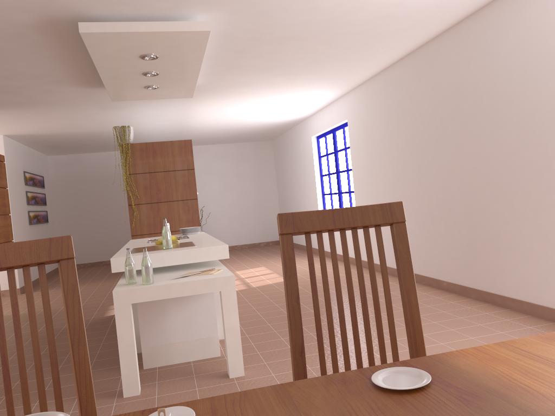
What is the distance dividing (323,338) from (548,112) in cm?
231

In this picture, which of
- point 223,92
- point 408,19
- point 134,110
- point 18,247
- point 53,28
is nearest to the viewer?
point 18,247

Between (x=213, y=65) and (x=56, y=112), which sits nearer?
(x=213, y=65)

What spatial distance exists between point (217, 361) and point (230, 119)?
17.5ft

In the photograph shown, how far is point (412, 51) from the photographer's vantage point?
5.05m

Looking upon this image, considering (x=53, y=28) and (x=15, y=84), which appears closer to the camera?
(x=53, y=28)

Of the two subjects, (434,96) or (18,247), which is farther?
(434,96)

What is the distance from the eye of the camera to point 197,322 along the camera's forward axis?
345cm

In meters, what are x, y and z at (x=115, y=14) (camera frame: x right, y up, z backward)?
(-1.14, 1.36, -3.38)

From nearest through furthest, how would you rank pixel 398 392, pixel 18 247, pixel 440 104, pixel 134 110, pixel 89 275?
pixel 398 392 < pixel 18 247 < pixel 440 104 < pixel 134 110 < pixel 89 275

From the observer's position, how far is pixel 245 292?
231 inches

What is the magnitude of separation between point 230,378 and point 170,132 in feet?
21.5

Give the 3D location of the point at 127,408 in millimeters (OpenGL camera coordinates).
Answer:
(-847, -1134, -2715)

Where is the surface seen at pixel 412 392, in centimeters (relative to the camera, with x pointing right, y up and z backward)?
(24, -32, -84)

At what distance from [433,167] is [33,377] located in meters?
3.98

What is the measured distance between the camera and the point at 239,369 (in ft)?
9.98

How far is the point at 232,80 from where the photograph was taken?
5.53 meters

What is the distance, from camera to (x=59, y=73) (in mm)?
4619

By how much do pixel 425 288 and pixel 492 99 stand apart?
6.83 feet

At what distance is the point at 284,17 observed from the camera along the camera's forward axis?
3740 millimetres

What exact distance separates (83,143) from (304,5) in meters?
6.75

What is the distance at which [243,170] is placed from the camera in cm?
1136

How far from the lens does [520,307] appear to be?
3857 millimetres
